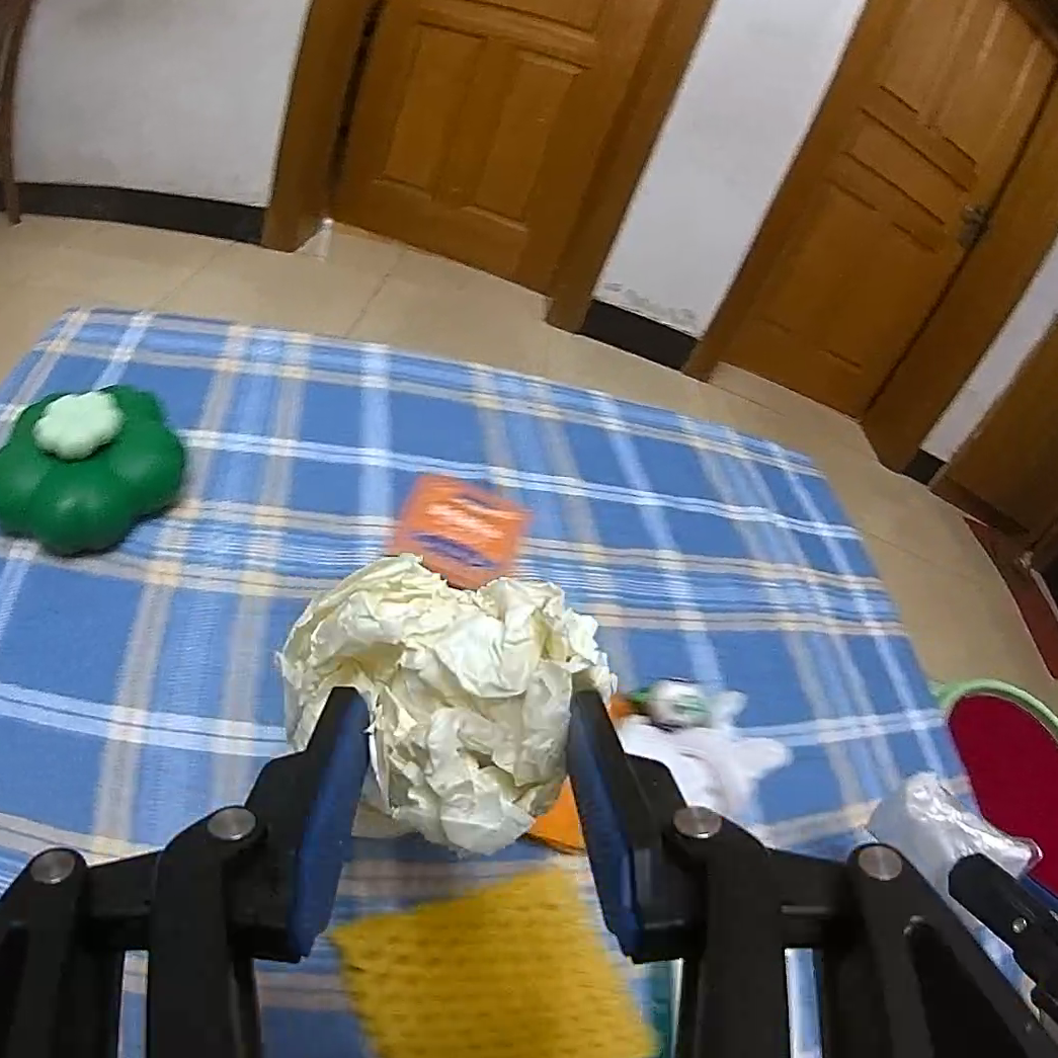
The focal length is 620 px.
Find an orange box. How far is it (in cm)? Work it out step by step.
Position in the image: (462, 531)
Opposite edges: (404, 502), (516, 559)
Span in pixels = √((516 − 404)² + (559 − 502)²) = 126 px
Actual span ≈ 4.5 cm
Distance from the camera = focal length × actual span ÷ span in pixels = 620 × 4.5 ÷ 126 = 22.1 cm
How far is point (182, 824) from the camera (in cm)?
16.8
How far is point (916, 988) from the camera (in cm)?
4.1
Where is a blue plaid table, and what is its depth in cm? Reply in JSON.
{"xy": [77, 687], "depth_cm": 18.4}
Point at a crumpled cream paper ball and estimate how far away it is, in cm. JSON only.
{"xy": [441, 647], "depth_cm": 11.3}
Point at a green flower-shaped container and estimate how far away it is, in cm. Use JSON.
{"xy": [87, 470], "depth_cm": 21.5}
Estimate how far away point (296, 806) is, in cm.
7.9
